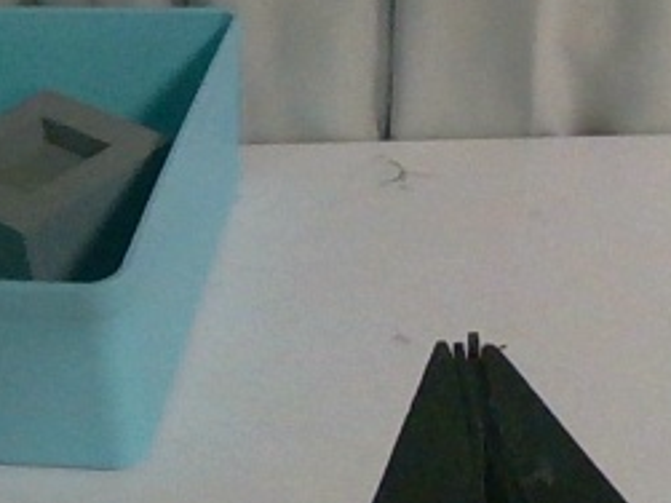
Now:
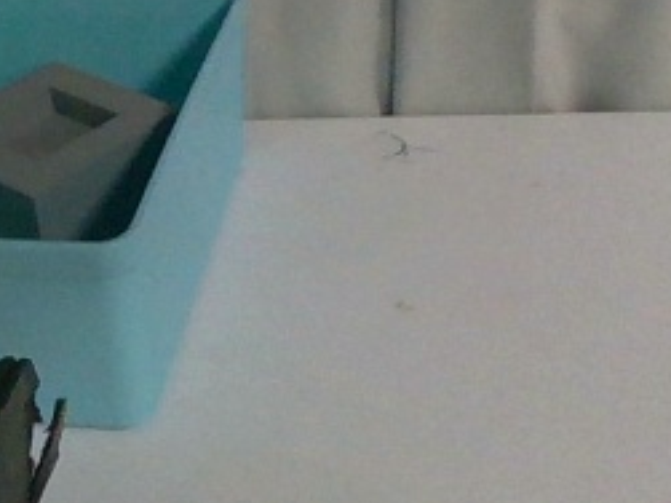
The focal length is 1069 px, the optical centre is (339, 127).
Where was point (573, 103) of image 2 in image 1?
[573, 126]
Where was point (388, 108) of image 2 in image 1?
[386, 132]
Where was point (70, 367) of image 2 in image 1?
[61, 407]
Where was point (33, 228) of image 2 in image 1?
[24, 263]
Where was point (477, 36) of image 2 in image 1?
[475, 59]
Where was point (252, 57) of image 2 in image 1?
[247, 81]
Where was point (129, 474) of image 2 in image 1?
out of view
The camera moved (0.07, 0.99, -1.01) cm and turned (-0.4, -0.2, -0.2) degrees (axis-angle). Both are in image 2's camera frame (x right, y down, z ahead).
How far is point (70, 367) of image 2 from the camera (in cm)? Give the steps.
In image 1: (61, 407)
Lens distortion: small
Without the rotation = (61, 407) rotated by (0.4, 0.2, 0.2) degrees = (65, 398)
Parallax in y = 398 − 367 = 31 px
Pixels from centre = 398 − 127 = 271 px
Depth = (focal length × move down − pixels from centre × move ahead) / parallax = (1069 × 0.99 − 271 × (-1.01)) / 31 = (1058.31 − (-273.71)) / 31 = 1332.02 / 31 = 43.0 cm
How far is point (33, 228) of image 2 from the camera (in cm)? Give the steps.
In image 1: (24, 263)
Lens distortion: small
Without the rotation = (24, 263) rotated by (0.4, 0.2, 0.2) degrees = (28, 254)
Parallax in y = 254 − 228 = 26 px
Pixels from centre = 254 − 127 = 127 px
Depth = (focal length × move down − pixels from centre × move ahead) / parallax = (1069 × 0.99 − 127 × (-1.01)) / 26 = (1058.31 − (-128.27)) / 26 = 1186.58 / 26 = 45.6 cm
